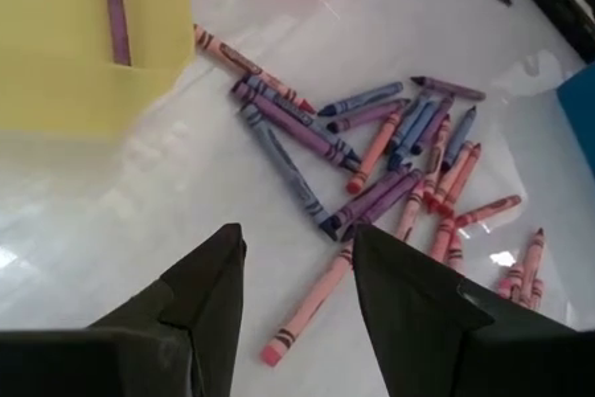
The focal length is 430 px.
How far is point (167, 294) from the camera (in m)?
0.070
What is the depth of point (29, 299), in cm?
16.1
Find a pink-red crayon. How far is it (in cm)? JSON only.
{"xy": [286, 338], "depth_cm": 20.3}
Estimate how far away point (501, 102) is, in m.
0.428
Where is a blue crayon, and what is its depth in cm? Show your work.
Position in the image: (306, 199)
Endpoints: (244, 106), (335, 240)
Apparent size = √((335 - 244)² + (240 - 106)²) = 162 px
Real size ≈ 9.2 cm
Distance = focal length × real size / apparent size = 430 × 9.2 / 162 = 24.4 cm
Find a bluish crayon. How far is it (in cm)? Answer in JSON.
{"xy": [262, 88], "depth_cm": 25.6}
